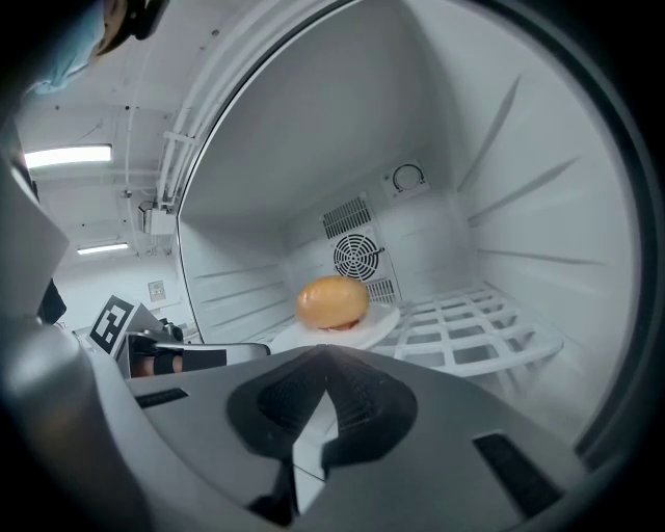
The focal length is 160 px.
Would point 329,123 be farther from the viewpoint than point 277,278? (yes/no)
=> No.
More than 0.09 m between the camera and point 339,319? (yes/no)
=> Yes.
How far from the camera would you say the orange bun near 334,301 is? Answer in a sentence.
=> Its depth is about 0.172 m.
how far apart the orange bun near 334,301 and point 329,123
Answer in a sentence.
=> I'd say 0.197 m.
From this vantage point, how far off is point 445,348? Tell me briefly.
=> About 0.088 m from the camera.
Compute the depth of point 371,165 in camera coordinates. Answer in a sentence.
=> That's 0.222 m.
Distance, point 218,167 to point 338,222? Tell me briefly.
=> ~0.204 m
